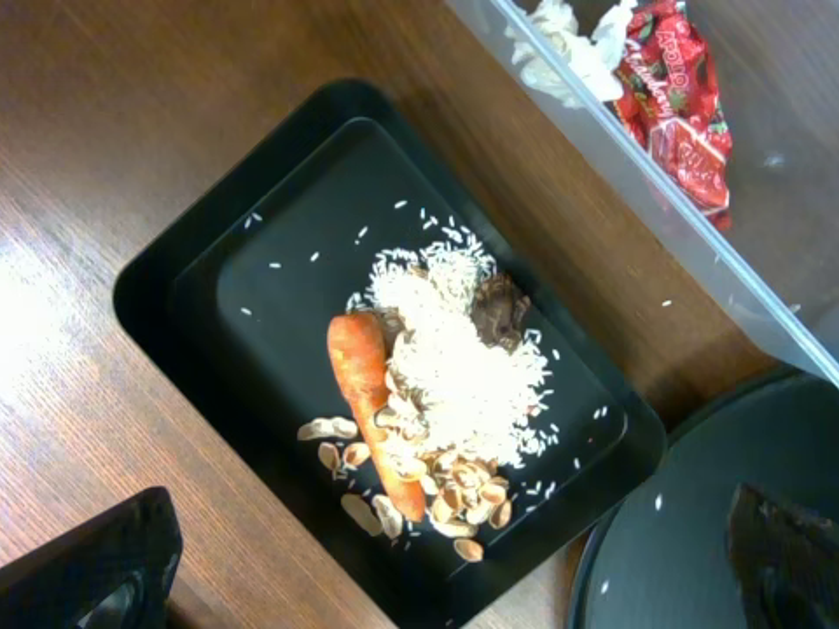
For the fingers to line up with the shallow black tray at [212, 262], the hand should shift 14.4 cm to the left.
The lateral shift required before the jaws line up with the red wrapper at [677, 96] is 12.2 cm to the right.
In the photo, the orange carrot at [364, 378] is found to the left of the gripper.
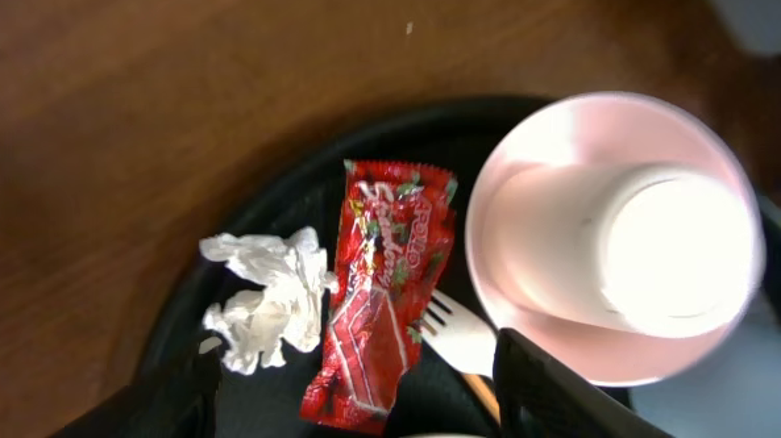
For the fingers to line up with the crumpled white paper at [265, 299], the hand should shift 4.5 cm to the left.
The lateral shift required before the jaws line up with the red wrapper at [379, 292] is 1.0 cm to the right.
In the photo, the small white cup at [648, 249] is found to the right of the gripper.
